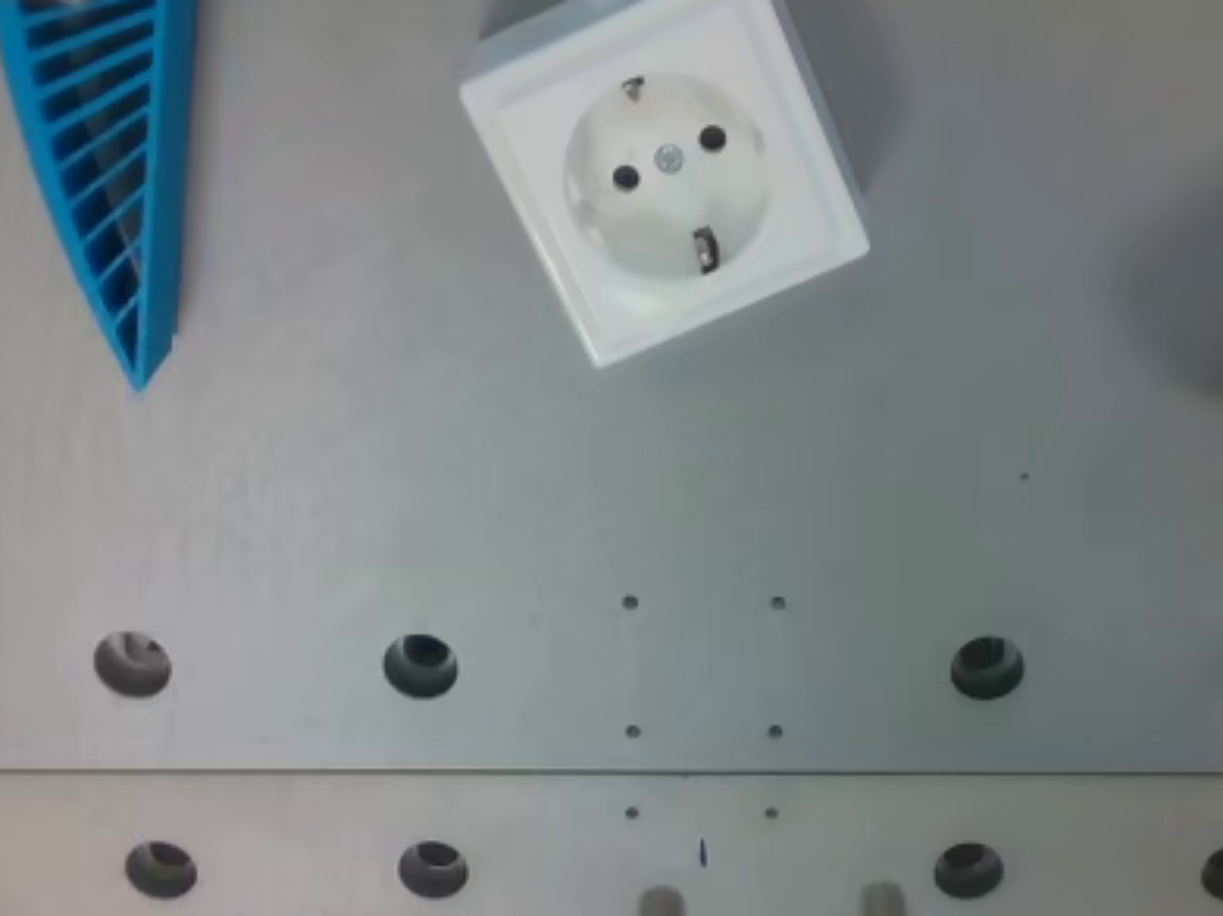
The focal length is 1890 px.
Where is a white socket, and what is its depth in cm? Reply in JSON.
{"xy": [649, 117], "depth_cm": 37.3}
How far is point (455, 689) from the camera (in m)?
0.472
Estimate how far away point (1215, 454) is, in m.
0.449
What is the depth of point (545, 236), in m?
0.369
